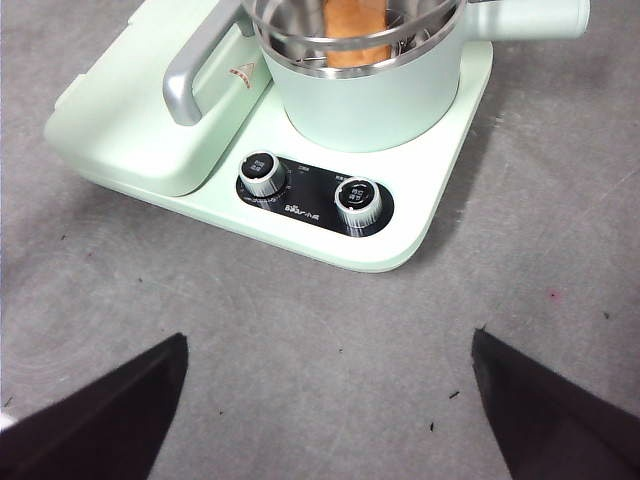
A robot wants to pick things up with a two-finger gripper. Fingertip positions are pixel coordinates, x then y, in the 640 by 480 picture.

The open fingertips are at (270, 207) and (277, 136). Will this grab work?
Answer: No

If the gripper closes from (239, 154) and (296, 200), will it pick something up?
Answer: Yes

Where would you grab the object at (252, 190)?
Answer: [[231, 163], [294, 198]]

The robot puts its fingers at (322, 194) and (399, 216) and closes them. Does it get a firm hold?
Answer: Yes

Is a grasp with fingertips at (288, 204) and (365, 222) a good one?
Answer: No

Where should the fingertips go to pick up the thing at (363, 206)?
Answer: [[325, 213], [394, 197]]

